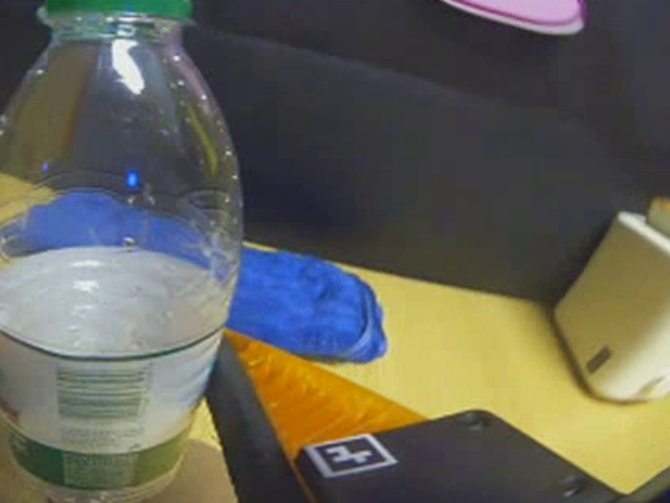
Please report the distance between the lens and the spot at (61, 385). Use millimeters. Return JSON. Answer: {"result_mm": 99}
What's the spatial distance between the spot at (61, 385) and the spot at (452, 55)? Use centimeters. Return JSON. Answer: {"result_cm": 47.0}
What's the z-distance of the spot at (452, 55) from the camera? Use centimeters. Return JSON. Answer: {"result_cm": 46.0}
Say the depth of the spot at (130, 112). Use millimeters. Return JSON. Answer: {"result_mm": 89}
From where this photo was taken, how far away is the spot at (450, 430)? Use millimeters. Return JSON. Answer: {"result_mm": 103}
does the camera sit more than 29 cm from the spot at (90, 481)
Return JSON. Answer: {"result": false}
